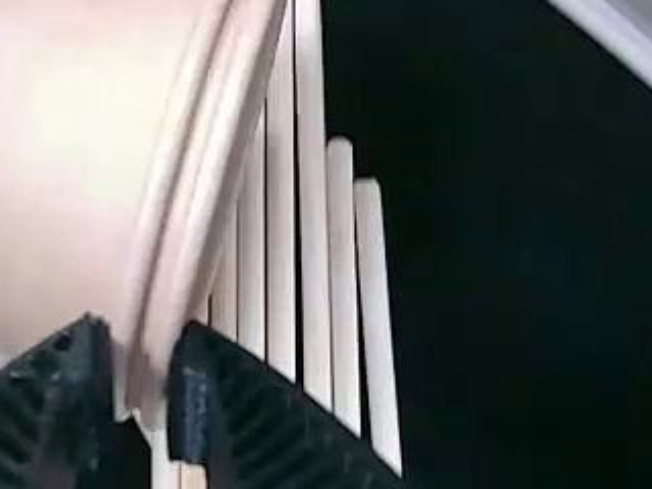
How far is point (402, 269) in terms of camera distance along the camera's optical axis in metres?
0.200

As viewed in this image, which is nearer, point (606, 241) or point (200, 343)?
point (200, 343)

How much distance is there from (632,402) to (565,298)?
2.6 centimetres

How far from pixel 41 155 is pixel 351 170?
81mm

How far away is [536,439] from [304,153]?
0.078m

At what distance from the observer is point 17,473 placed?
98 millimetres

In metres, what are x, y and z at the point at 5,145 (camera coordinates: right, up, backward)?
(-0.046, 0.014, -0.128)

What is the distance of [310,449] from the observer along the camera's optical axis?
109 mm

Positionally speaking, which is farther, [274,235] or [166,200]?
[274,235]

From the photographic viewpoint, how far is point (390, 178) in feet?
0.653

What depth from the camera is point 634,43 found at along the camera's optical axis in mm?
207

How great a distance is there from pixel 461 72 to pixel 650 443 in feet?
0.291

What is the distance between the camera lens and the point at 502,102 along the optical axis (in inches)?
7.97

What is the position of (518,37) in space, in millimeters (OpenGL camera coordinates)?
(40, 44, -203)

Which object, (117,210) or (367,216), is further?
(367,216)

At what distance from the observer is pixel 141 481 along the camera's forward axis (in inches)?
7.43

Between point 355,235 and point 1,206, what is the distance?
0.279ft

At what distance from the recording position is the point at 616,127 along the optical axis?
207 mm

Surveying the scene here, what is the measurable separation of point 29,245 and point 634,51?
0.138 m

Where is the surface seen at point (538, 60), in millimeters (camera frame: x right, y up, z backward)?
(44, 39, -204)

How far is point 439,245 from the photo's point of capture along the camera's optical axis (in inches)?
7.91
